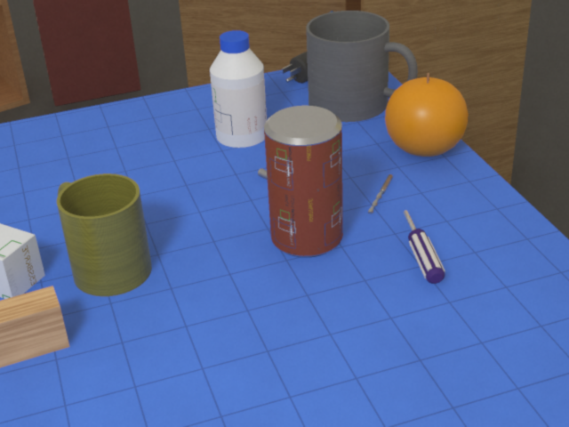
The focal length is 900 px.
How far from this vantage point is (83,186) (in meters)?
0.778

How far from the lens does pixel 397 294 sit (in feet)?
2.479

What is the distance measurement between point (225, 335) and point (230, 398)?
6.9 centimetres

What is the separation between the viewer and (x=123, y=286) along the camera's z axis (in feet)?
2.519

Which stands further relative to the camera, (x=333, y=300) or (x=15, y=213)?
(x=15, y=213)

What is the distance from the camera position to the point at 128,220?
74.0 cm

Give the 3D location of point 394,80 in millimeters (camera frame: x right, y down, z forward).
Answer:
(133, -161, 1091)

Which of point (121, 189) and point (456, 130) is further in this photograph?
point (456, 130)

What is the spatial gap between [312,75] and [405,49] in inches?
4.21

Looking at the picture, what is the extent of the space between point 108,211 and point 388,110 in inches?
12.09

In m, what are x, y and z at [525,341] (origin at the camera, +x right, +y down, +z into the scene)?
(0.188, 0.099, 0.702)

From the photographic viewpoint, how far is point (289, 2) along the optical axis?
1.925 meters

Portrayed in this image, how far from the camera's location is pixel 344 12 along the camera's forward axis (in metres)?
1.029

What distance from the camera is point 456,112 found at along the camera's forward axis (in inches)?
35.27

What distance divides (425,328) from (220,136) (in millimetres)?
361

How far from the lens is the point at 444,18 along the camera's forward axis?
5.821ft
